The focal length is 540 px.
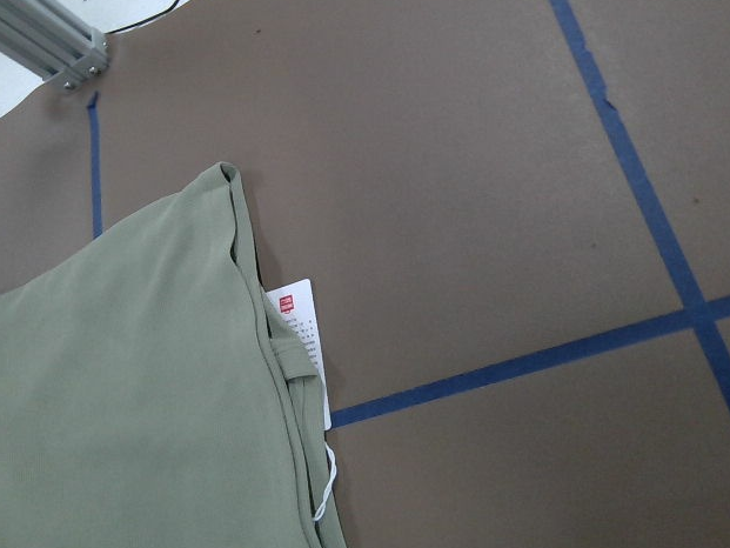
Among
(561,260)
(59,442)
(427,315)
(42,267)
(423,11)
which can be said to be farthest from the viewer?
(42,267)

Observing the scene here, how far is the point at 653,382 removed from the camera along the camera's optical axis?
26.7cm

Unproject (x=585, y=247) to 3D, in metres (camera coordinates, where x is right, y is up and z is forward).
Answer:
(0.121, 0.014, 0.297)

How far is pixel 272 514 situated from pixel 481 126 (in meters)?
0.275

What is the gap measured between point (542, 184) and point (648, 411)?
0.440 ft

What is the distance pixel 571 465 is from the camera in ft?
0.901

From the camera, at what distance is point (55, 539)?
41.2 centimetres

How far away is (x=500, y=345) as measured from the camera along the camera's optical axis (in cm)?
30.4

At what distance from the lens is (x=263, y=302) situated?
0.383 metres

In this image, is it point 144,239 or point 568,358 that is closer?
point 568,358

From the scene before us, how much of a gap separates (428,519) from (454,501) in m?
0.018

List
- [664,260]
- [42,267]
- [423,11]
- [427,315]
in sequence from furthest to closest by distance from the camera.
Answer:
[42,267] > [423,11] > [427,315] > [664,260]

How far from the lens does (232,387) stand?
0.377m

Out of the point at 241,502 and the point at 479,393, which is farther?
the point at 241,502

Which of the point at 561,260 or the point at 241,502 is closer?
the point at 561,260

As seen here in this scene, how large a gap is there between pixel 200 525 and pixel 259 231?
0.670 feet

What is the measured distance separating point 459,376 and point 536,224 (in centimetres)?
9.8

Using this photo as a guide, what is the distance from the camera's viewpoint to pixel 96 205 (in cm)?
49.5

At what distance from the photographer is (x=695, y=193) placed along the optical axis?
0.914 feet

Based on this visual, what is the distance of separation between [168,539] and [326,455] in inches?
5.33

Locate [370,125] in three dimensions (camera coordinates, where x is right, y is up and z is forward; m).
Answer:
(0.004, 0.104, 0.380)

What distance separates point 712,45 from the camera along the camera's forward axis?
0.291 m

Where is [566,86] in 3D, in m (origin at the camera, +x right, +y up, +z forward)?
(0.120, 0.112, 0.323)
